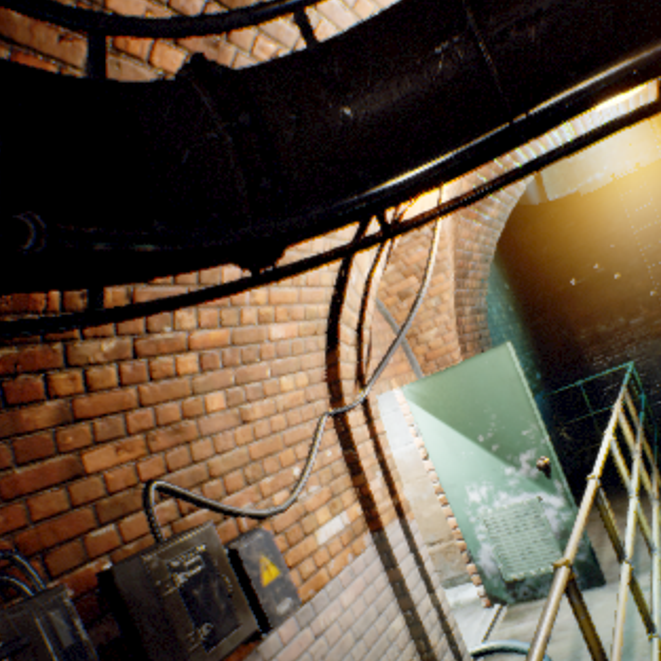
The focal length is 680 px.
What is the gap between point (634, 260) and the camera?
11.0 metres

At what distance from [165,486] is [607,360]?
10.2 meters

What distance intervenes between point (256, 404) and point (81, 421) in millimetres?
1062

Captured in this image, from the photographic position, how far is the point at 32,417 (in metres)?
2.33

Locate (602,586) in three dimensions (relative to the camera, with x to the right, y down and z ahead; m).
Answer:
(2.18, 2.04, 4.91)

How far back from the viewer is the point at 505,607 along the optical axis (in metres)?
5.43

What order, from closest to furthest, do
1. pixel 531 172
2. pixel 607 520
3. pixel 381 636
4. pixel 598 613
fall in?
pixel 531 172, pixel 607 520, pixel 381 636, pixel 598 613

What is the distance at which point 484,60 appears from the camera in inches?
67.7

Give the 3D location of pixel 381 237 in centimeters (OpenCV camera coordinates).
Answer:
(18, -29, 227)

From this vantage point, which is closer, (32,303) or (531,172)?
(531,172)

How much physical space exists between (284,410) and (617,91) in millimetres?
2368

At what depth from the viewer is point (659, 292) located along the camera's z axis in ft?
35.5

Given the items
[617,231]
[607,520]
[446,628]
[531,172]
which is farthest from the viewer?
[617,231]

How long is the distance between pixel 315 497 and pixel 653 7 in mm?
2795

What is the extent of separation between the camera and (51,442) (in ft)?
7.82

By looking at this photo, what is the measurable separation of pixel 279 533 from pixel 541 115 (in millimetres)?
2369

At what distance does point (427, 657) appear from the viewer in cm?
390

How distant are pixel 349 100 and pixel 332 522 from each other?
250 cm

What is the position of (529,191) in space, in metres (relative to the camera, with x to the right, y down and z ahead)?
(5.31, -3.61, 17.80)

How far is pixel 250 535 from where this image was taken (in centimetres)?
293

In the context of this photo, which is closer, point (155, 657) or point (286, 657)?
point (155, 657)

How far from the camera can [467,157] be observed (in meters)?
1.72

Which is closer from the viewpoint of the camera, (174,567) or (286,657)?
(174,567)
